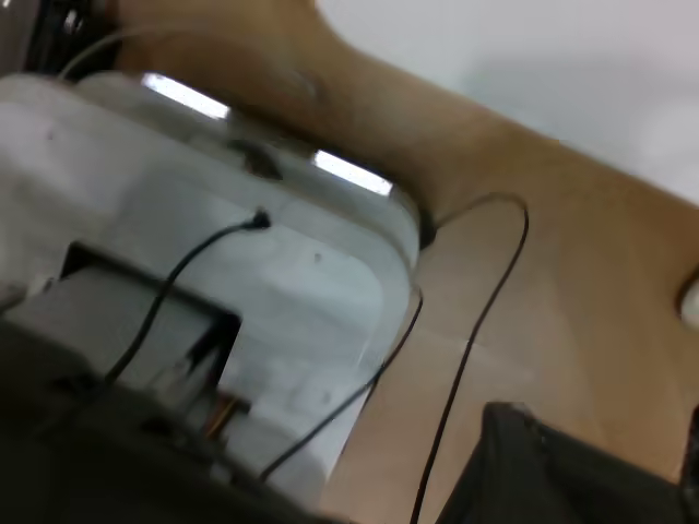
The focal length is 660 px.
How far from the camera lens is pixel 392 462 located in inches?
49.39

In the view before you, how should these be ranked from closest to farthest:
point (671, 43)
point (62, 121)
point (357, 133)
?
point (671, 43), point (62, 121), point (357, 133)

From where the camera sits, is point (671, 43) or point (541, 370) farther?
point (541, 370)

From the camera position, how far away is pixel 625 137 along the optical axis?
0.356 meters

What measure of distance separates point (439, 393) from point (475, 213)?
34.1cm

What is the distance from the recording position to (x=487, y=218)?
3.577ft

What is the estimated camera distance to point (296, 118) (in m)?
1.003

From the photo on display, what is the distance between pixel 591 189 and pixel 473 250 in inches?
8.14

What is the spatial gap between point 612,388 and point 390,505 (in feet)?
1.529

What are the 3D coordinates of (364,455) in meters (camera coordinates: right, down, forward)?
(0.039, 0.356, 1.258)

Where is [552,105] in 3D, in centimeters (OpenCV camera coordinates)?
(11.1, -8.7, 35.7)

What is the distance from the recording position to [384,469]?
1.261m

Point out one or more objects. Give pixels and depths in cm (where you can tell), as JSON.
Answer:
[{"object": "wooden board", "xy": [546, 274], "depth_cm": 111.0}, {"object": "black cable", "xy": [481, 317]}]

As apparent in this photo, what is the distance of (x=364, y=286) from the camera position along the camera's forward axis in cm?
75.7

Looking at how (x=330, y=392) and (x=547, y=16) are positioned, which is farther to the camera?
(x=330, y=392)

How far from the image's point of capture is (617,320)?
1114 mm

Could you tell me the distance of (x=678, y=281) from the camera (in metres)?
1.079

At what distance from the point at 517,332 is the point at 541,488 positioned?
109.4 cm
